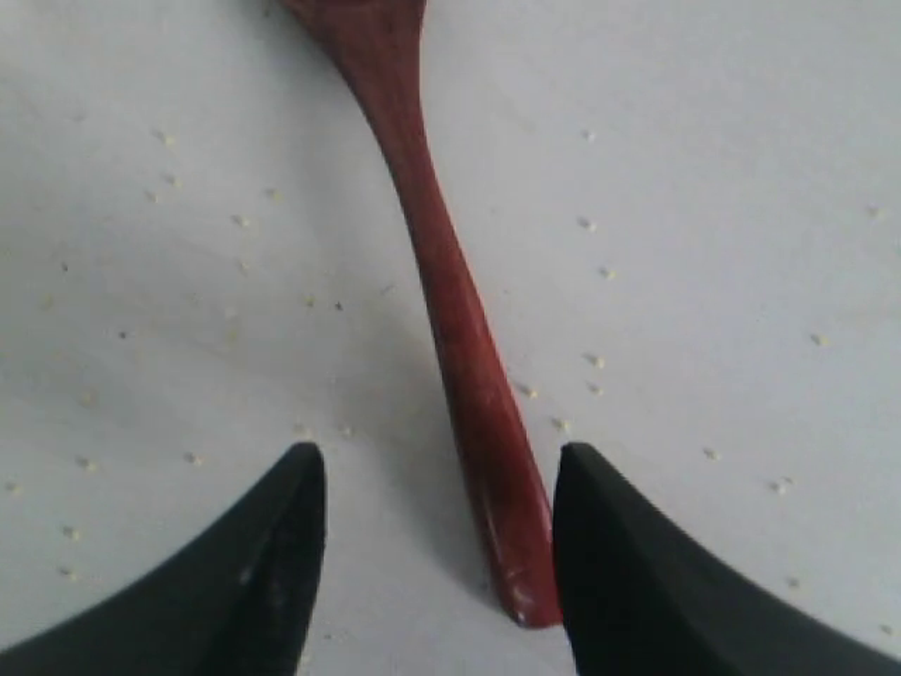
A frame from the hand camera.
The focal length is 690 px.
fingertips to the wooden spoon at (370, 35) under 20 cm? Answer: Yes
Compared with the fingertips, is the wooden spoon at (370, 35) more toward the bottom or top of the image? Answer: Top
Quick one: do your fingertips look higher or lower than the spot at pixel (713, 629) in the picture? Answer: Higher
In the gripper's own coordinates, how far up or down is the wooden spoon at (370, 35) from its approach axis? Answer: 7.4 cm up
